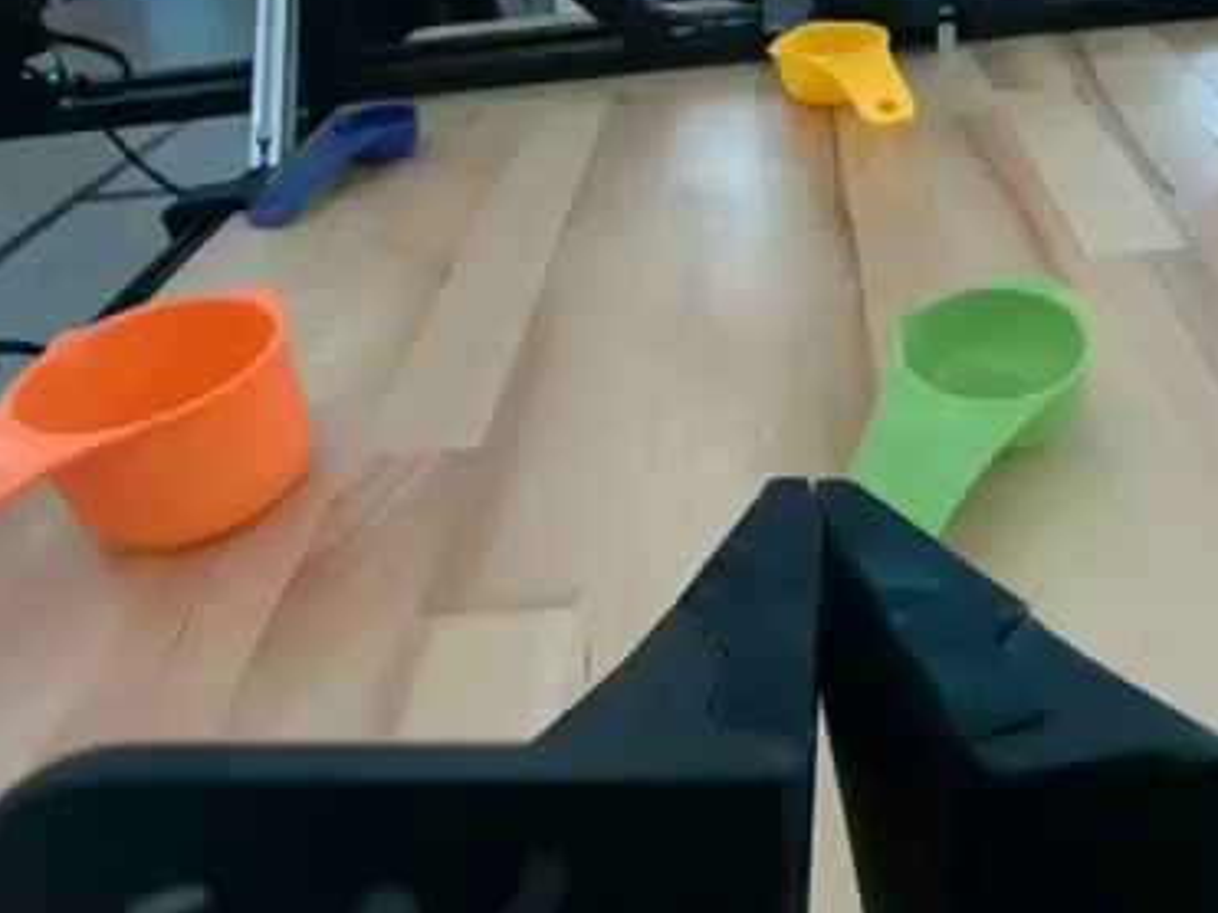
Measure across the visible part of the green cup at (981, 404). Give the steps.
Real size ~ 6.0 cm
Edge pixels: (886, 376), (1065, 430)
Apparent size = sqrt((1065 - 886)**2 + (430 - 376)**2) = 187 px
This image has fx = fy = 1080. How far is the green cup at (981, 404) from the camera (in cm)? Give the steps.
Depth = focal length * real size / apparent size = 1080 * 6.0 / 187 = 34.7 cm
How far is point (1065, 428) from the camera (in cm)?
34.2
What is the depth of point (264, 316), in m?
0.36
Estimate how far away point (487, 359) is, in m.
0.41
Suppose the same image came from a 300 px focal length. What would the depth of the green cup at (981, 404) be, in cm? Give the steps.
Depth = focal length * real size / apparent size = 300 * 6.0 / 187 = 9.6 cm
